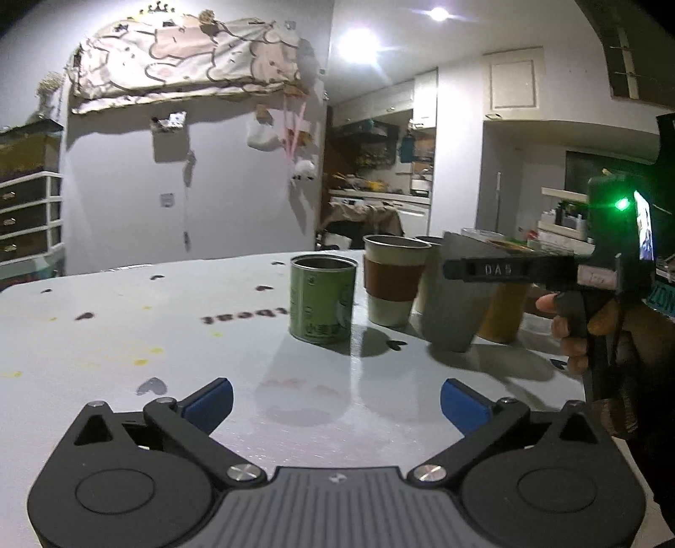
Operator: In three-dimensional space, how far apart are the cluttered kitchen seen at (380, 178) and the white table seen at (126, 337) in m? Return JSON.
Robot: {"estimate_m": 3.331}
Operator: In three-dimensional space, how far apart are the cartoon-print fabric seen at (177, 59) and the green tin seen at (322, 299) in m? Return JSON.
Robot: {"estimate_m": 1.212}
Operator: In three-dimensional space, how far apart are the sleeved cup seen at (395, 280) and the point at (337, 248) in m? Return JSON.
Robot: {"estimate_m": 1.089}
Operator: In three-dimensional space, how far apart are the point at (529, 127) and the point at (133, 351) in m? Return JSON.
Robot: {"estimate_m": 2.011}
